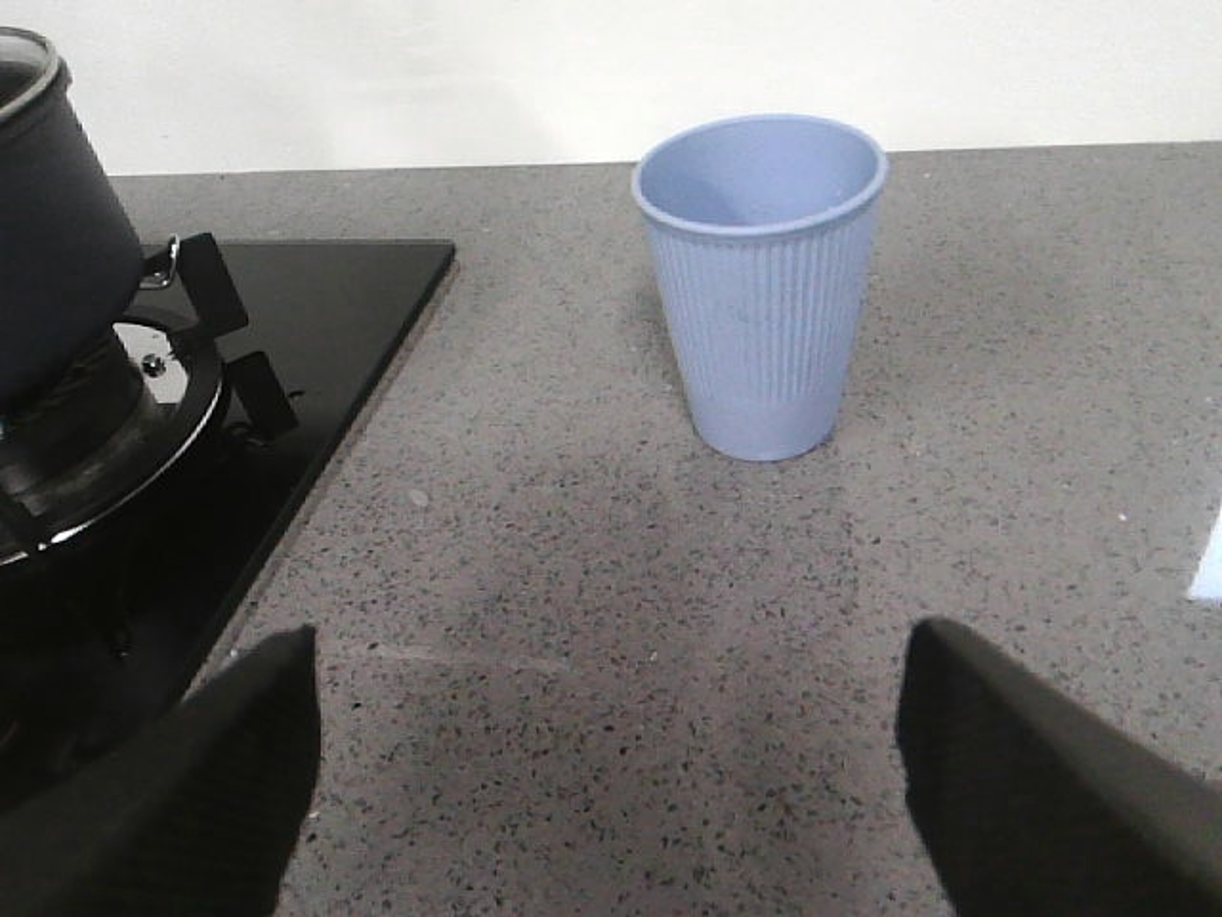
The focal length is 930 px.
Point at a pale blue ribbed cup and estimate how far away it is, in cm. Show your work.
Location: (757, 201)
Edges: (744, 118), (827, 436)
Span in the image = sqrt((827 - 744)^2 + (436 - 118)^2) = 329 px
True span: about 11.9 cm
Depth = focal length * true span / span in the image = 930 * 11.9 / 329 = 33.6 cm
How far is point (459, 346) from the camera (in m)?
0.44
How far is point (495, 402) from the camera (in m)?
0.41
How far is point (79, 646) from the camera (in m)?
0.32
